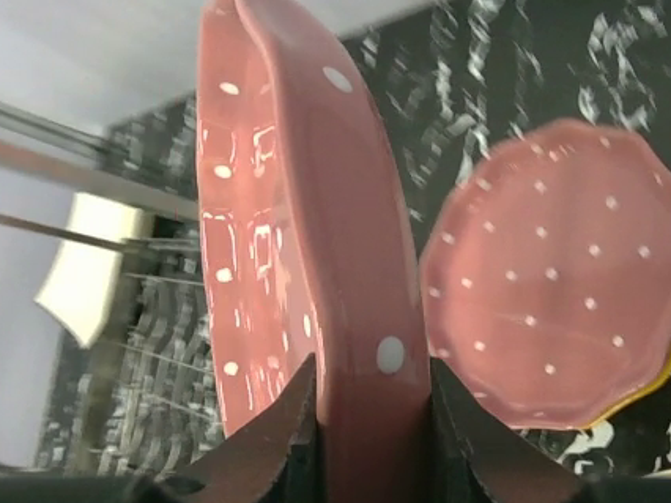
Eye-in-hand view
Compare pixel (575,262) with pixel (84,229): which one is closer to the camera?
Pixel (575,262).
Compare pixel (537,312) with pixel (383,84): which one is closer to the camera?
Pixel (537,312).
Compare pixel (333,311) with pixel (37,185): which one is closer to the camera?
Pixel (333,311).
